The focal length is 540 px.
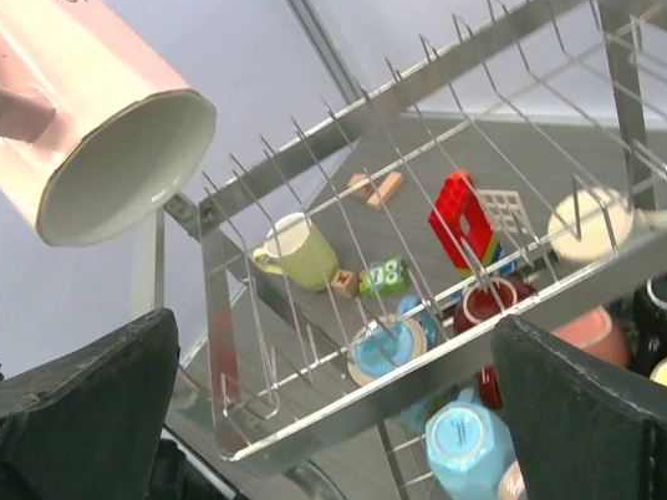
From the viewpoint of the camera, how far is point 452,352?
25.1 centimetres

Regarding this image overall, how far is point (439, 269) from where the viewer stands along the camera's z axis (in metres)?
0.769

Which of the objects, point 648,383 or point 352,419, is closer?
point 648,383

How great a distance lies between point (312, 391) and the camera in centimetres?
74.4

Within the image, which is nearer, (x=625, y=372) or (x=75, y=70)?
(x=625, y=372)

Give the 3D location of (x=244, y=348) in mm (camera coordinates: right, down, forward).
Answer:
(-142, 159, 865)

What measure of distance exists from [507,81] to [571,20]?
0.531 feet

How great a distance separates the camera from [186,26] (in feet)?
2.860

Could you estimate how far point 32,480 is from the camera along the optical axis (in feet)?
0.266

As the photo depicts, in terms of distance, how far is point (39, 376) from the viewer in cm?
9.8

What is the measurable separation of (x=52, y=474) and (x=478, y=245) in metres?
0.617

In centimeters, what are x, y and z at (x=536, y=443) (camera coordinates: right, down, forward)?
(4.4, 4.2, 11.4)

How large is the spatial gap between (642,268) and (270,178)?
295 mm

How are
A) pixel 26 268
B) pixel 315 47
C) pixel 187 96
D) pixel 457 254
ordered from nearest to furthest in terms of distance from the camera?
pixel 187 96 < pixel 457 254 < pixel 26 268 < pixel 315 47

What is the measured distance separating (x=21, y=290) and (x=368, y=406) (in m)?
0.706

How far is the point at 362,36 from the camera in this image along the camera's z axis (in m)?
0.989

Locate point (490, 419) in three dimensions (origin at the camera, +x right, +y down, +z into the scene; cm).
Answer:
(13.1, 14.1, 44.1)

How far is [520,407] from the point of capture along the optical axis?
125mm

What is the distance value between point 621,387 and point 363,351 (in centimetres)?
45.1

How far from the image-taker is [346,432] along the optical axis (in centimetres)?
27.5

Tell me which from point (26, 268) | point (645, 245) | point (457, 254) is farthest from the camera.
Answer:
point (26, 268)

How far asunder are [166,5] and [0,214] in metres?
0.397

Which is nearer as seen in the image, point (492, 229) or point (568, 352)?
point (568, 352)
